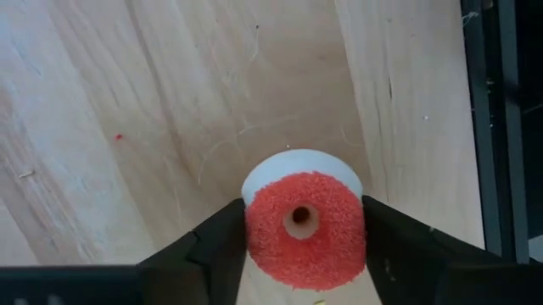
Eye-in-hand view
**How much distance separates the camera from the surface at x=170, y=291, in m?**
The surface at x=170, y=291 sits about 0.044 metres away.

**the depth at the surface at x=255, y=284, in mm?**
It's about 119 millimetres away.

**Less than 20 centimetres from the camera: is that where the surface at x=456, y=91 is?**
yes

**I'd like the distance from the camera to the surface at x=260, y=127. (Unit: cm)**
Maybe 10.2 centimetres.

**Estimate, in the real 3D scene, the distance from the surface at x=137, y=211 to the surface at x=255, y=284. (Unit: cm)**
Best guess: 5.8 centimetres.

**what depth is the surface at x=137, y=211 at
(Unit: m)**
Estimated at 0.107 metres.

